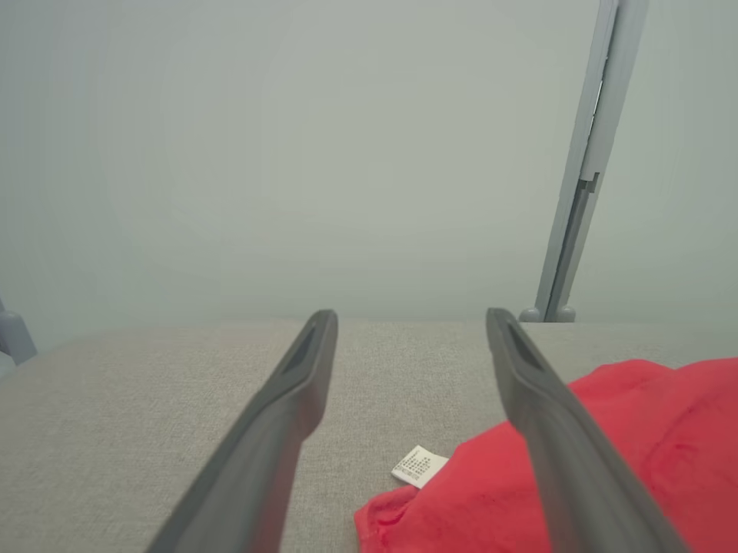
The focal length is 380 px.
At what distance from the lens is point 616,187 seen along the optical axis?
62.0 cm

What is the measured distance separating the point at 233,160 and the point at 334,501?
53.9cm

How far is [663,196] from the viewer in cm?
62.0

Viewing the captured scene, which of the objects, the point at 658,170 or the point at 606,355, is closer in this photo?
the point at 606,355

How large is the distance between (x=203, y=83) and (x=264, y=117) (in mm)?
90

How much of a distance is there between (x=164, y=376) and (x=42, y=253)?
0.52 metres

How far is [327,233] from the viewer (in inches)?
26.07

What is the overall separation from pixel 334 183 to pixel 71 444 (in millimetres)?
470

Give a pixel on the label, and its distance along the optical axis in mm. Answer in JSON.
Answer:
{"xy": [417, 465], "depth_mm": 235}

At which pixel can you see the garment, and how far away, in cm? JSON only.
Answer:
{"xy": [693, 454], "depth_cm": 18.1}

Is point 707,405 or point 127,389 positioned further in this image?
point 127,389

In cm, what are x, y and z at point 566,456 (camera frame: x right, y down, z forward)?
(3.3, 3.1, 5.9)

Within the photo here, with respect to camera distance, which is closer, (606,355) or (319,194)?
(606,355)

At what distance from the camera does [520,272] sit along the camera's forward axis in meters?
0.69

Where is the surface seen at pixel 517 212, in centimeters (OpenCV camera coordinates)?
(26.1, -11.3, 64.2)

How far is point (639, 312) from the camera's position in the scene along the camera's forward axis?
72.0 cm

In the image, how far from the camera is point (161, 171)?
0.62 m

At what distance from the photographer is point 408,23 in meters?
0.54

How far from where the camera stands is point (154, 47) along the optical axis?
21.88 inches
